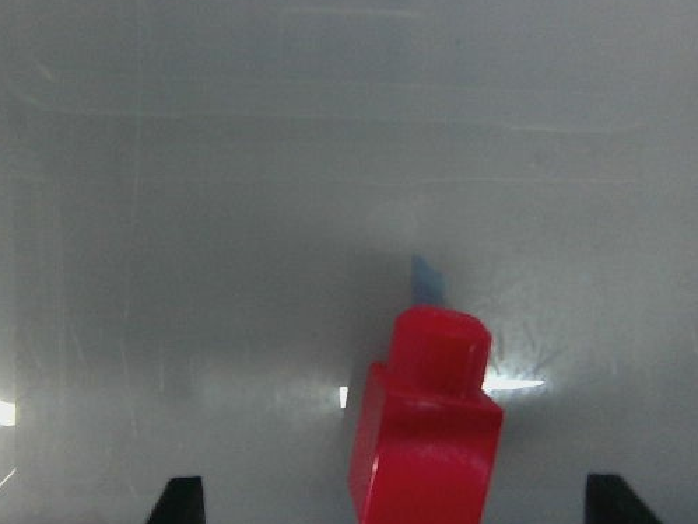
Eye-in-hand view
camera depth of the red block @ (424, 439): 17 cm
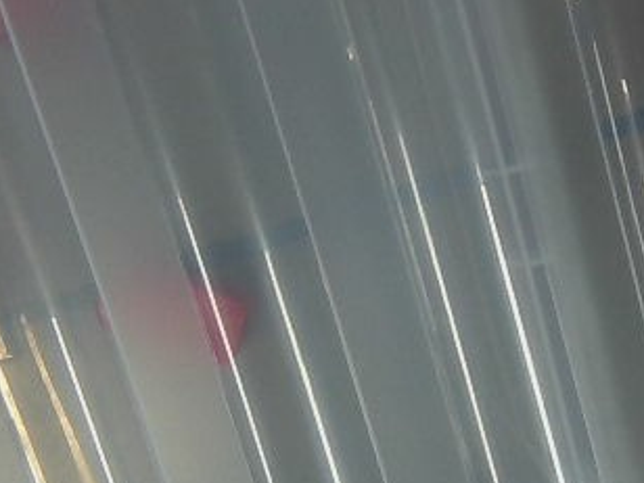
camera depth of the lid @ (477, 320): 45 cm
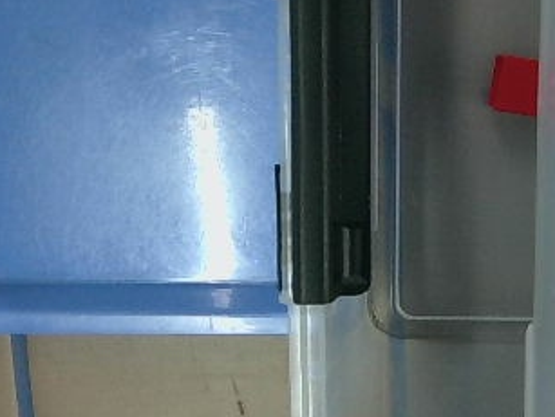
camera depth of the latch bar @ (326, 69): 33 cm
